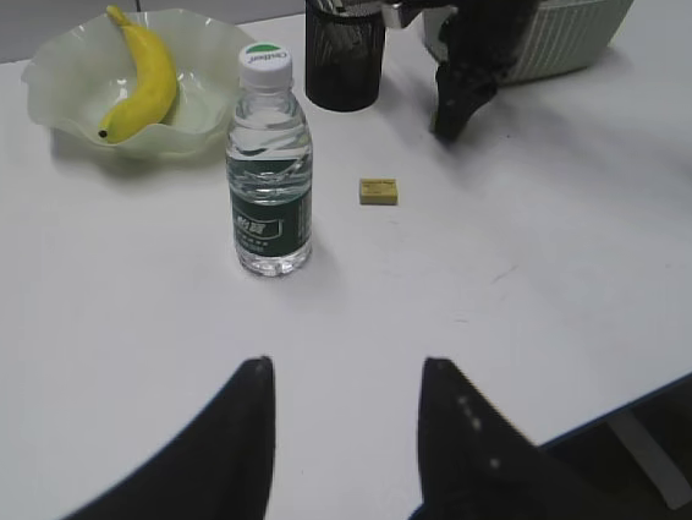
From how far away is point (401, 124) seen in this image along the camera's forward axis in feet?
1.96

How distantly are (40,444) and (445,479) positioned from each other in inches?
13.31

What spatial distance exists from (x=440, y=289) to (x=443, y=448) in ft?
1.21

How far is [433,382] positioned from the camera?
0.11m

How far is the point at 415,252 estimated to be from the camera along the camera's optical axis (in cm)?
48.5

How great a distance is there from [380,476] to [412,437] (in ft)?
0.11

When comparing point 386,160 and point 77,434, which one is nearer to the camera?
point 77,434

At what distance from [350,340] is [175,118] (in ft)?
0.99

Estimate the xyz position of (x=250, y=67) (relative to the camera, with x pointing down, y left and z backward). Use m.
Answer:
(-0.109, 0.054, -0.337)

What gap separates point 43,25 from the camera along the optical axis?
0.62 metres

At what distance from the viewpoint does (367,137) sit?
0.58 m

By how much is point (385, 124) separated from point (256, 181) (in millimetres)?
247

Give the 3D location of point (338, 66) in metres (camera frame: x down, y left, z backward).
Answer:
(-0.185, 0.008, -0.569)

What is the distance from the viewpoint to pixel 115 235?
0.47 metres

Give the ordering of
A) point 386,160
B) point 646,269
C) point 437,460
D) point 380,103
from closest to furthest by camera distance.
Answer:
point 437,460 → point 646,269 → point 386,160 → point 380,103

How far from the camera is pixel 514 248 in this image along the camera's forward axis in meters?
0.49

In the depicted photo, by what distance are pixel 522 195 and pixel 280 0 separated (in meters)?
0.39

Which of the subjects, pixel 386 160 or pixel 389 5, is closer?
pixel 389 5

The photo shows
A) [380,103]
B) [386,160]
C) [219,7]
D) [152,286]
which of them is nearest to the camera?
[152,286]

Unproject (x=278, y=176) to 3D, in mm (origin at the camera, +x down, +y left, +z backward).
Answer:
(-54, 44, -387)

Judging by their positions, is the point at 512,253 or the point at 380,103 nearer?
the point at 512,253

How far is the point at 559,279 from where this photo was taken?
0.48m

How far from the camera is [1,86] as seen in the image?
0.60 m
